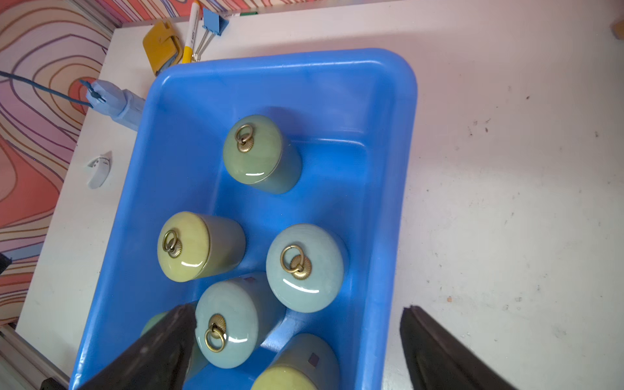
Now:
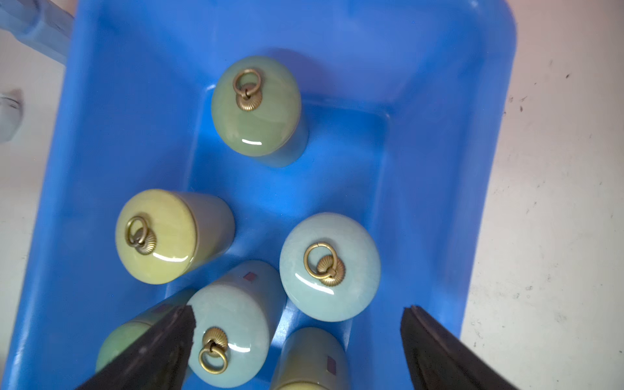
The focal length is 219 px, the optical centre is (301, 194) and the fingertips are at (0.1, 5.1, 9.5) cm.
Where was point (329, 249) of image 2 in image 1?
[299, 250]
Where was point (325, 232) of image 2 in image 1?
[296, 237]
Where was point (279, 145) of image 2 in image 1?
[268, 173]
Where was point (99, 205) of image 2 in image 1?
[148, 224]
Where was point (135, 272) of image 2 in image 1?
[166, 272]
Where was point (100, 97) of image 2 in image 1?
[155, 151]
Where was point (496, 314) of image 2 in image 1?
[486, 327]
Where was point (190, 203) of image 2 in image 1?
[208, 221]
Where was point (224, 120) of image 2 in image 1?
[230, 161]
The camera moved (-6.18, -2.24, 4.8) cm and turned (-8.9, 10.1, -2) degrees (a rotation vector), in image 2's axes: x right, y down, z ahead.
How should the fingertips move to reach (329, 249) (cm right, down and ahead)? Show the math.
Match in image 1: (299, 250)
Lens distortion: small
Corrected for the turn = (299, 250) rotated by (8.9, -10.1, 2) degrees = (259, 215)
Parallax in x = 259 - 329 = -70 px
Pixels from centre = 259 - 301 = -42 px
Depth = (focal length × move right - pixels from centre × move ahead) / parallax = (219 × (-6.18) - (-42) × 4.8) / (-70) = (-1353.42 - (-201.6)) / (-70) = -1151.82 / (-70) = 16.5 cm
Right of the camera ≈ 2.1 cm
Down from the camera ≈ 3.9 cm
From the fingertips = (right, down, depth) - fingertips = (2.1, 3.9, 16.5) - (0.1, 5.1, 9.5) = (2.0, -1.2, 7.0) cm
Between the fingers? no
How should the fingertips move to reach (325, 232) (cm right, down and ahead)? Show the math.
Match in image 1: (296, 237)
Lens distortion: small
Corrected for the turn = (296, 237) rotated by (8.9, -10.1, 2) degrees = (256, 202)
Parallax in x = 256 - 325 = -69 px
Pixels from centre = 256 - 301 = -45 px
Depth = (focal length × move right - pixels from centre × move ahead) / parallax = (219 × (-6.18) - (-45) × 4.8) / (-69) = (-1353.42 - (-216)) / (-69) = -1137.42 / (-69) = 16.5 cm
Right of the camera = (x - centre x) × depth / focal length = (325 - 301) × 16.5 / 219 = 1.8 cm
Down from the camera = (y - centre y) × depth / focal length = (232 - 194) × 16.5 / 219 = 2.9 cm
From the fingertips = (right, down, depth) - fingertips = (1.8, 2.9, 16.5) - (0.1, 5.1, 9.5) = (1.7, -2.2, 7.0) cm
Between the fingers? no
